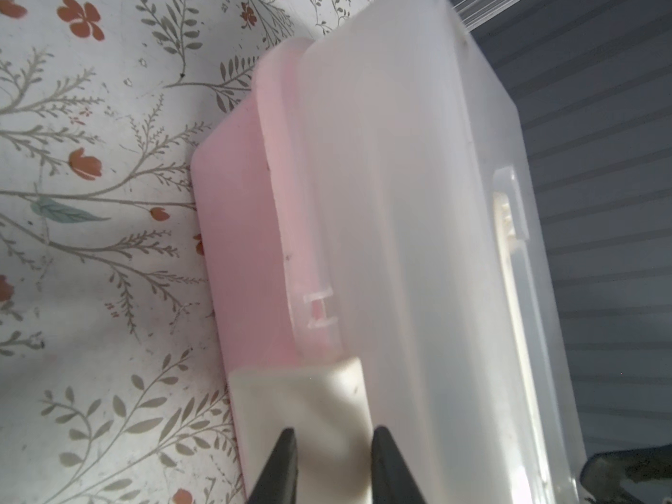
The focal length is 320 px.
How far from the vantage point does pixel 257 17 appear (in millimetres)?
224

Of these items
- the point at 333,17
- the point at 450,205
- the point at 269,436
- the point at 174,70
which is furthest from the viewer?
the point at 333,17

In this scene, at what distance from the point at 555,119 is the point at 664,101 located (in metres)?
0.138

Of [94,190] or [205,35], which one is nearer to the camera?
[94,190]

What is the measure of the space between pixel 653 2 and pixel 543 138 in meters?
0.212

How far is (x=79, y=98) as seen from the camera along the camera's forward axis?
0.132 meters

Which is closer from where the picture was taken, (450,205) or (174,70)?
(450,205)

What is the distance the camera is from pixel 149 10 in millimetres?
163

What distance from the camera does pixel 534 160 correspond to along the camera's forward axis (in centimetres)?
61.3

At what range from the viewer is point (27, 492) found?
0.326 ft

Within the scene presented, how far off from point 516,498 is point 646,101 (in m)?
0.676

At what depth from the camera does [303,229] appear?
4.16 inches

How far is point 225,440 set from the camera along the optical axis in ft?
0.500

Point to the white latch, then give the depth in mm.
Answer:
(311, 397), 99 mm

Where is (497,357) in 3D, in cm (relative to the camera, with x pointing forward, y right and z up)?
(8.3, 4.2, -2.6)

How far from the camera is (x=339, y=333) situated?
103 millimetres

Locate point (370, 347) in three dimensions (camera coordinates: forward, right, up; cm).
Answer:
(9.8, 1.0, -2.7)

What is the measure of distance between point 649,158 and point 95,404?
0.734 metres
